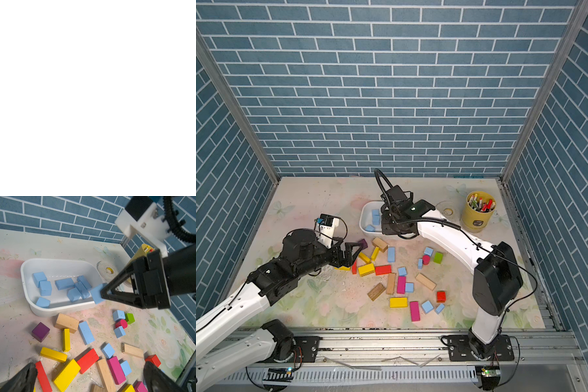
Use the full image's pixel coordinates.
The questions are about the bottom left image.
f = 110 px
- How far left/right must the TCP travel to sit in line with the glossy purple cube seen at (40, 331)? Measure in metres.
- left: 0.113 m
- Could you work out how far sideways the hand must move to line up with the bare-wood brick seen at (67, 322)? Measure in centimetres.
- left: 6.0 cm
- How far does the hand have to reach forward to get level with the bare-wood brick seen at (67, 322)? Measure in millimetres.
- 176 mm
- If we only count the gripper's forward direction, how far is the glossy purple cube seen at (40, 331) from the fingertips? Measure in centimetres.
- 13.7 cm
